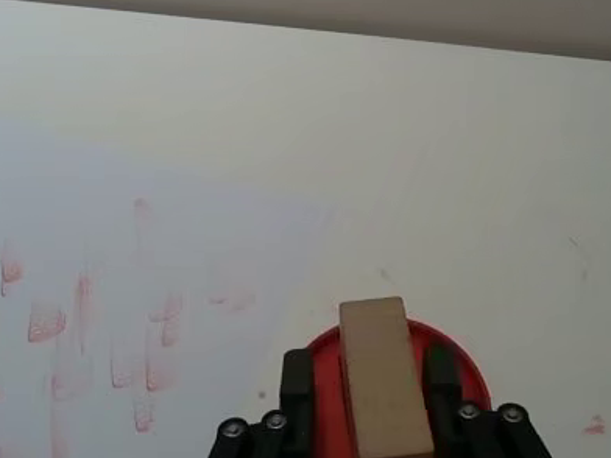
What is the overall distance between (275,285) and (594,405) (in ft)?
0.391

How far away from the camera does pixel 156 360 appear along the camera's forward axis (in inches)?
8.63

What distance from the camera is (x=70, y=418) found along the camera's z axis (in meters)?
0.210

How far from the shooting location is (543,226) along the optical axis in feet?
0.794

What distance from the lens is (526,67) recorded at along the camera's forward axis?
0.301 metres

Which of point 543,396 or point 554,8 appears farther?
point 554,8

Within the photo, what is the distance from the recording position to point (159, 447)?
20.4cm

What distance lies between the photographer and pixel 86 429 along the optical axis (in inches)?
8.19

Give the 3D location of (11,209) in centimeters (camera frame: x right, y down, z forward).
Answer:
(-12.0, -0.8, 26.1)

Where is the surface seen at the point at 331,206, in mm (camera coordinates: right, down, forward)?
(11, -9, 253)

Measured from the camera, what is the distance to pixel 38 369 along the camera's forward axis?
0.722 ft

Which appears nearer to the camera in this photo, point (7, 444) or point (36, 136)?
point (7, 444)

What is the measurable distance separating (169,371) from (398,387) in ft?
0.321

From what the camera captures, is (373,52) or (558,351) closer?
(558,351)

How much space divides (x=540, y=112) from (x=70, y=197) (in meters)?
0.213

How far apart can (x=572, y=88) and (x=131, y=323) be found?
0.228m

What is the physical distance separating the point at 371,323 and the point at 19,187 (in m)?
0.180

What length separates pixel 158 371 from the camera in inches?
8.55

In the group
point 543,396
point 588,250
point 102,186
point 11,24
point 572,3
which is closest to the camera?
point 543,396

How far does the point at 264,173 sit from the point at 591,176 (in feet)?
0.462

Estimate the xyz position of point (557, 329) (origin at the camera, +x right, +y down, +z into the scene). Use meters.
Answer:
(0.091, 0.036, 0.217)

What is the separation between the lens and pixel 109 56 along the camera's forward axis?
0.325 meters

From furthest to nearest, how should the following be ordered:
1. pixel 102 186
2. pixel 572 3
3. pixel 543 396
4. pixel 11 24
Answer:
1. pixel 11 24
2. pixel 572 3
3. pixel 102 186
4. pixel 543 396
